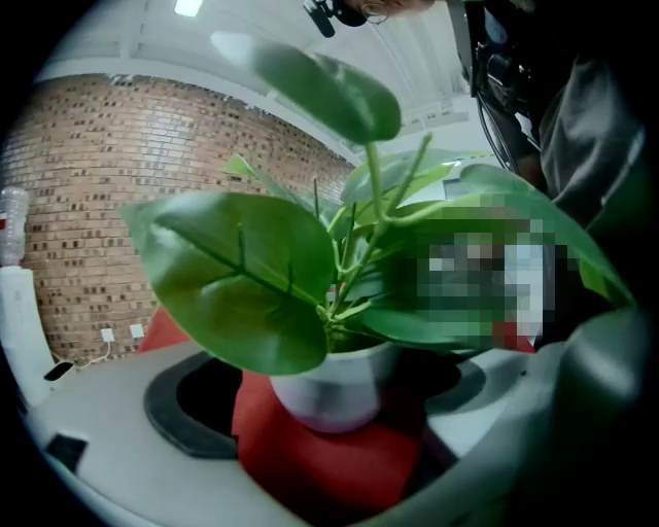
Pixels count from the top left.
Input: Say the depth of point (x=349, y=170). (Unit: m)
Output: 2.79 m
